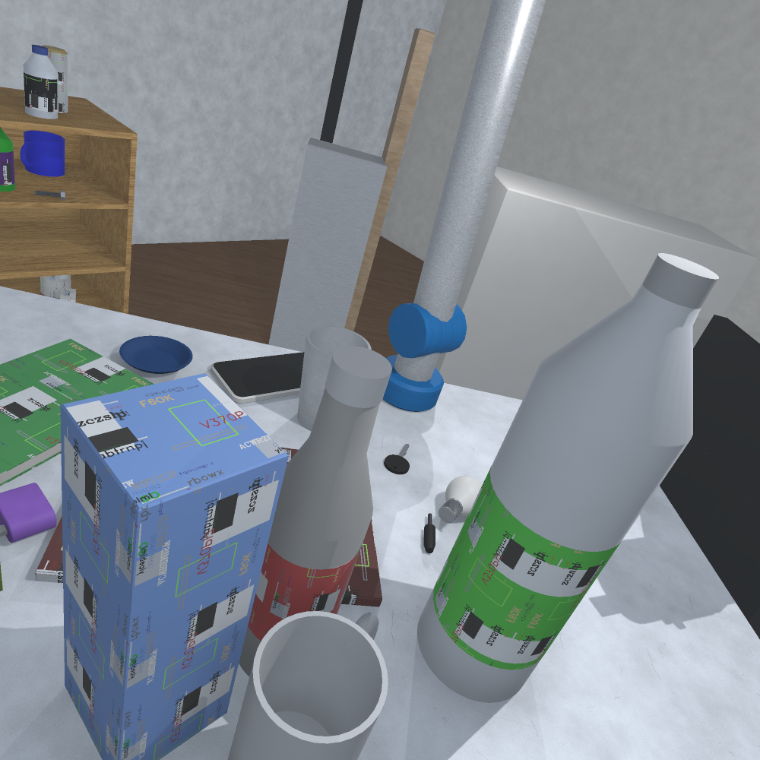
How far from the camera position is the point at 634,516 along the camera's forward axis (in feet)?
1.062

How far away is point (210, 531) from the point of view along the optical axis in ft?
0.786

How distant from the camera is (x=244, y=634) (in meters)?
0.312

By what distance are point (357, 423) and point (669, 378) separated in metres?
0.156

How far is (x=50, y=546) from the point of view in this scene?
0.405m

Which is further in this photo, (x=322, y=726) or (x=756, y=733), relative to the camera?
(x=756, y=733)

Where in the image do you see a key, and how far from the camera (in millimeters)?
(397, 462), 598 millimeters

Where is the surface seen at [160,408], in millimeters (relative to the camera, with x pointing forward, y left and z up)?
(252, 95, -12)

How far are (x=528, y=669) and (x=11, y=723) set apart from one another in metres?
0.312

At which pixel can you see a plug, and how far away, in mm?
[429, 535], 512 mm

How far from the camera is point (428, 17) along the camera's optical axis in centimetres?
344.2

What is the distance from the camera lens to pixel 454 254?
0.614 m

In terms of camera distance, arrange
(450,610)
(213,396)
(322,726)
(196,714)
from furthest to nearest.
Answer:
1. (450,610)
2. (322,726)
3. (196,714)
4. (213,396)

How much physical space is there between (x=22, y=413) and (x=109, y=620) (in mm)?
321

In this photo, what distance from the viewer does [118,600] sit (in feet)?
0.783

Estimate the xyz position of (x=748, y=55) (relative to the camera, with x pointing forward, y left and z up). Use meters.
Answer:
(2.502, -1.592, 1.402)

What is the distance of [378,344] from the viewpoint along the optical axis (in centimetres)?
274.0

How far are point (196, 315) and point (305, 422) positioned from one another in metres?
2.059

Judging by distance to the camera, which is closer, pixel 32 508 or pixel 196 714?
pixel 196 714
